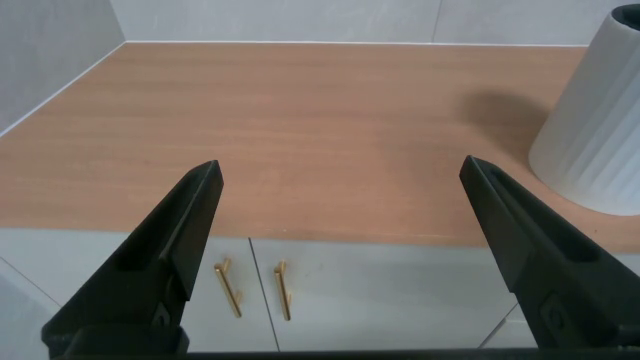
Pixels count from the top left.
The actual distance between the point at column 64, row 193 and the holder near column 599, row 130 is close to 25.6 in.
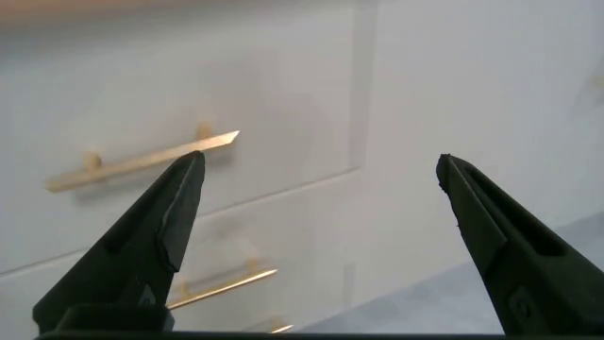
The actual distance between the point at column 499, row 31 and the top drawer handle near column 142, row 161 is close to 14.4 in.
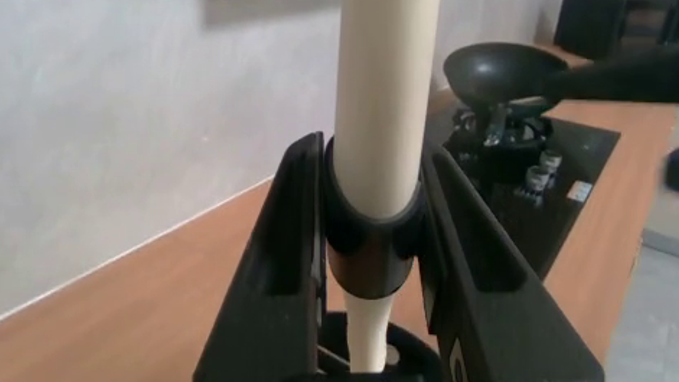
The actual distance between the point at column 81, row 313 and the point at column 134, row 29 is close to 13.6 in.
